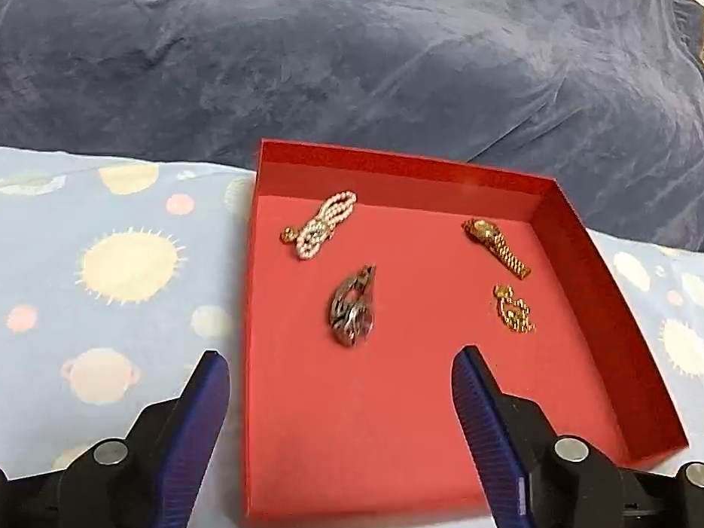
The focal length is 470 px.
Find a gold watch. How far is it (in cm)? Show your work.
Pixel: (498, 248)
Endpoints: (468, 219), (531, 271)
Apparent size = sqrt((531 - 468)**2 + (271 - 219)**2) = 82 px
True size ~ 6.4 cm
Depth = focal length * true size / apparent size = 470 * 6.4 / 82 = 36.7 cm
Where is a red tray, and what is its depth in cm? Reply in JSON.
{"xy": [416, 391], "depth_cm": 25.3}
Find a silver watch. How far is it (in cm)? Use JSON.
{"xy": [354, 309], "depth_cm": 26.8}
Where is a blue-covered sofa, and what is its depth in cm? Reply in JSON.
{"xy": [302, 1], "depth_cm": 69.3}
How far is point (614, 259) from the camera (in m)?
0.389
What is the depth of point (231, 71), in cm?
69.3
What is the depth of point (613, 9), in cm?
99.9
